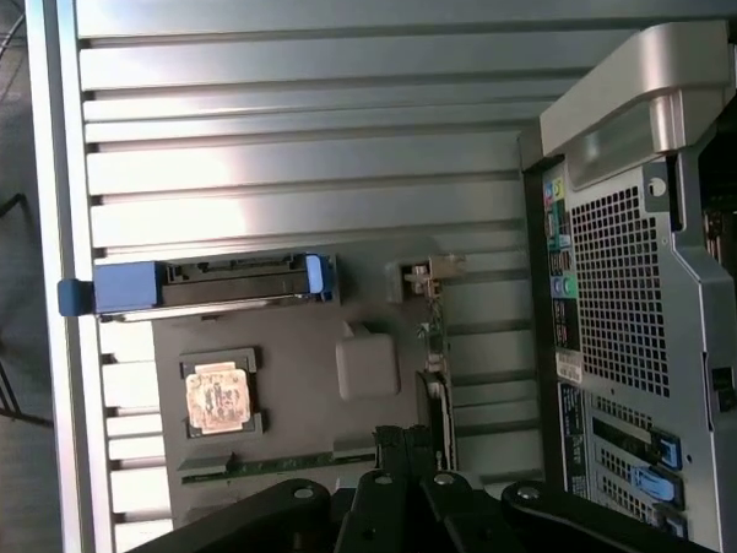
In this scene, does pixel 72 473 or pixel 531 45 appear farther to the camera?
pixel 531 45

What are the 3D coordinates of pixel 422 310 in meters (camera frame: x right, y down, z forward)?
(0.041, 0.026, 0.367)

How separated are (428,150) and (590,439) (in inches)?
9.96

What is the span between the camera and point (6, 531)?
1148mm

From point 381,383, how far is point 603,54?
33.2 cm

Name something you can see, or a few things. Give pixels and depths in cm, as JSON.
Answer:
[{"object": "small square chip", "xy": [218, 396], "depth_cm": 34.2}, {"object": "blue caddy", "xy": [205, 288], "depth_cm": 21.4}]

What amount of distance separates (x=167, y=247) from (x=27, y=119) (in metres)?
1.122

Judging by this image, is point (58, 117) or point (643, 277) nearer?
point (643, 277)

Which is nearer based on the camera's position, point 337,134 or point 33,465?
point 337,134

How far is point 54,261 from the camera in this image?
361 millimetres

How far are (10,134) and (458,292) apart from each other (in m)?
1.291

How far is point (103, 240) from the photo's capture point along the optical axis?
36.5 centimetres

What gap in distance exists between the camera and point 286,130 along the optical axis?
373 mm

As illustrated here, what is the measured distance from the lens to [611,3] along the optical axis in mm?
386

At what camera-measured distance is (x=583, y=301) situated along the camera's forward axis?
12.53 inches

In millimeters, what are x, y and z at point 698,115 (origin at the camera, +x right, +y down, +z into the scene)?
(152, -74, 219)

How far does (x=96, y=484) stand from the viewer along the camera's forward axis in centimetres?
35.7

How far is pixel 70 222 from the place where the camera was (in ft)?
1.201
